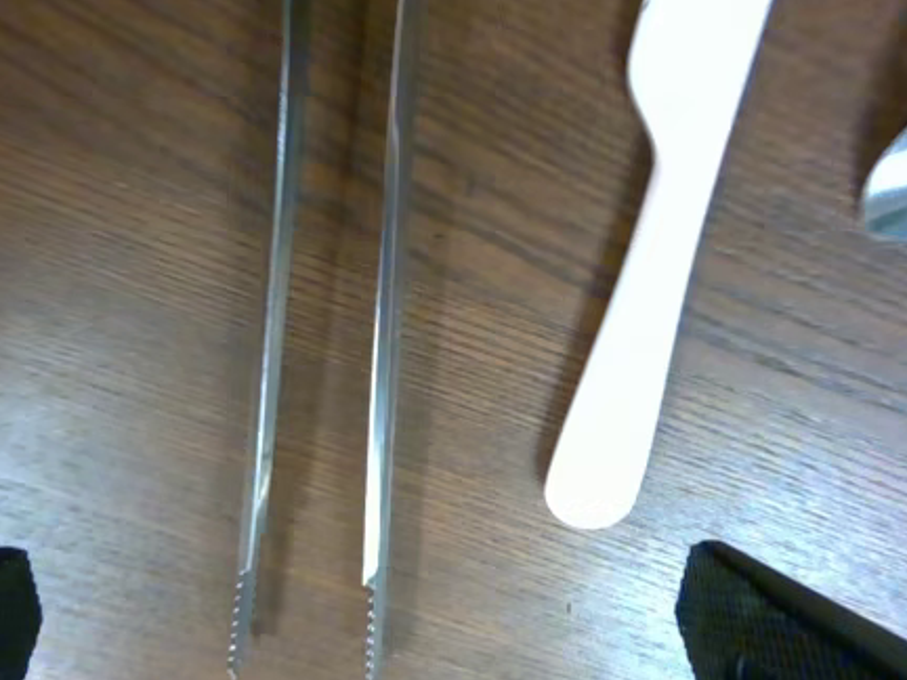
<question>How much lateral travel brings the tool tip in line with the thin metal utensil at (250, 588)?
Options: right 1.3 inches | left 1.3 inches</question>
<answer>left 1.3 inches</answer>
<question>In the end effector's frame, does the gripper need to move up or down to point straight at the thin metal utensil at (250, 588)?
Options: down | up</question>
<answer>down</answer>
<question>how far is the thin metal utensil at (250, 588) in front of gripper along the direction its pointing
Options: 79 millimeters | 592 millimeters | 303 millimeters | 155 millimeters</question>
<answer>79 millimeters</answer>
